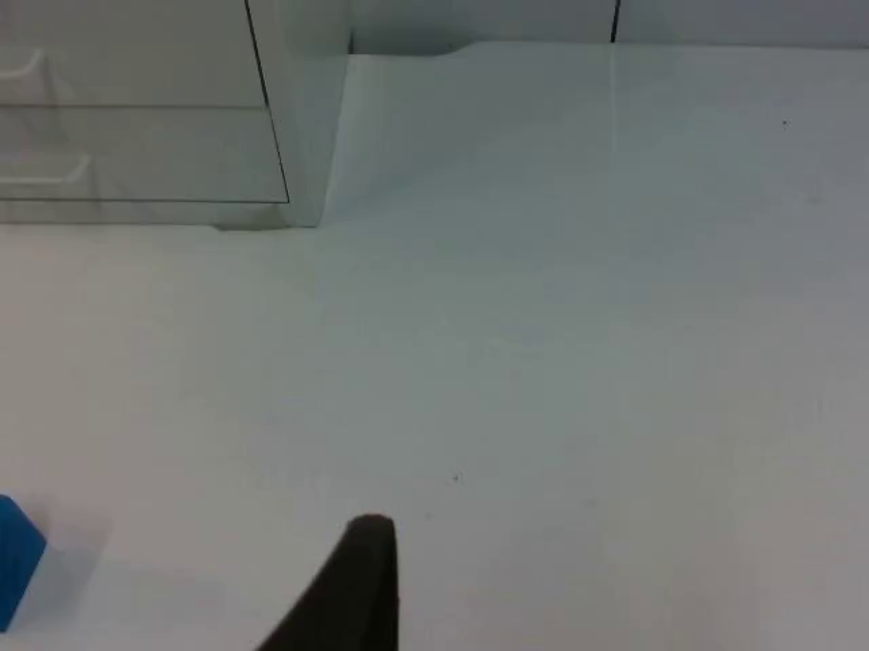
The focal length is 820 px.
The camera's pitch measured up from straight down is 40 deg.
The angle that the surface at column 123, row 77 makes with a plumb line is 1 deg.
